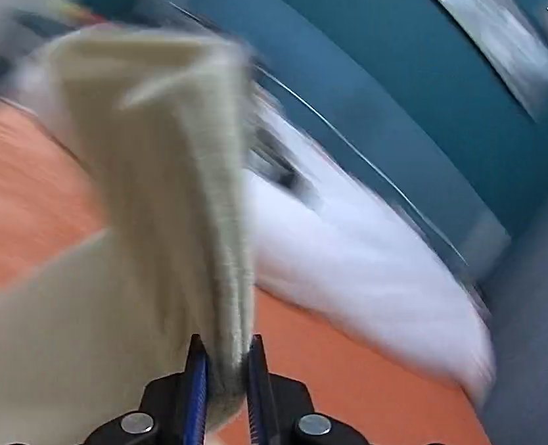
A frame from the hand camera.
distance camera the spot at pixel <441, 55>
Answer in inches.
62.4
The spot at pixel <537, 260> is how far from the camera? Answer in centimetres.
178.8
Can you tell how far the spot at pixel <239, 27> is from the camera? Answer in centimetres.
148.5
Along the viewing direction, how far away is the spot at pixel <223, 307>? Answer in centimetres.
10.3
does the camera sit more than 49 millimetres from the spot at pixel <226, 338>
yes
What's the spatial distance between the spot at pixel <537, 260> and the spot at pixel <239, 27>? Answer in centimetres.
181.5
